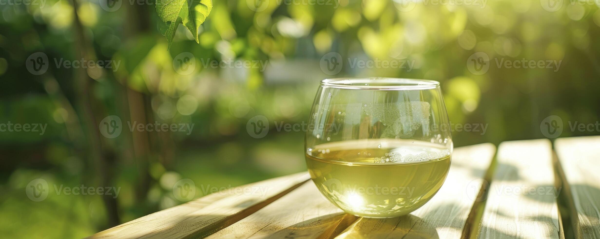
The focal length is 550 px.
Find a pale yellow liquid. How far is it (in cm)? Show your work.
Pixel: (378, 175)
Edge pixels: (311, 174), (445, 175)
Apparent size = √((445 − 311)² + (175 − 174)²) = 134 px
Real size ≈ 8.5 cm
Distance from the camera = focal length × real size / apparent size = 550 × 8.5 / 134 = 34.9 cm
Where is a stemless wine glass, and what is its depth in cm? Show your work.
Pixel: (378, 143)
Edge pixels: (305, 141), (452, 147)
Apparent size = √((452 − 305)² + (147 − 141)²) = 147 px
Real size ≈ 9.3 cm
Distance from the camera = focal length × real size / apparent size = 550 × 9.3 / 147 = 34.8 cm
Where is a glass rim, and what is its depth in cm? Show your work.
Pixel: (380, 83)
Edge pixels: (320, 83), (439, 84)
Apparent size = √((439 − 320)² + (84 − 83)²) = 119 px
Real size ≈ 8.3 cm
Distance from the camera = focal length × real size / apparent size = 550 × 8.3 / 119 = 38.4 cm
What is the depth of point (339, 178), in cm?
34.7
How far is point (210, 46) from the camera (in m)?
0.525
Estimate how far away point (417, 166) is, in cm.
33.8
